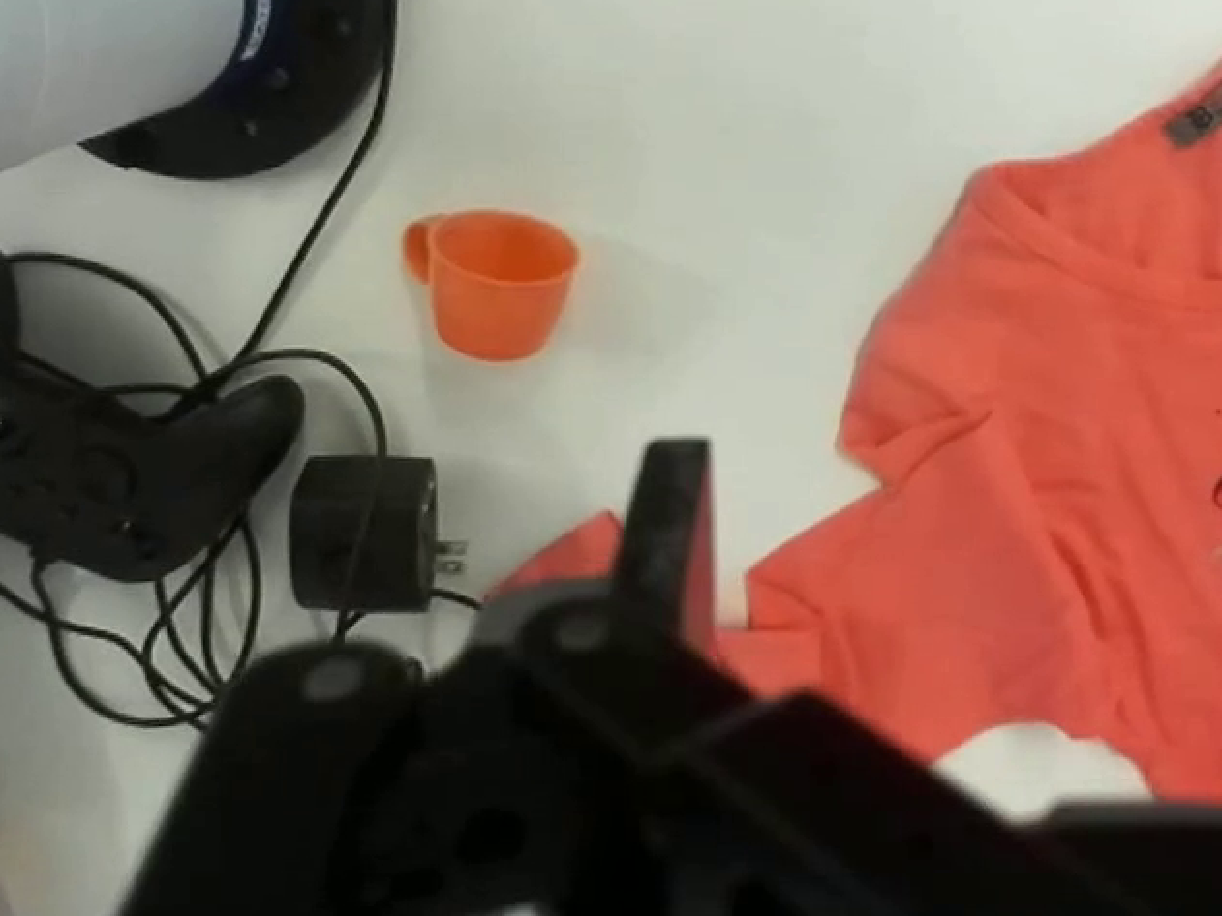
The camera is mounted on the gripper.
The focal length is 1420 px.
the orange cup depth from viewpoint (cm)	52.4
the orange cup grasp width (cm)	5.2
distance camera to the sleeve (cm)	61.5
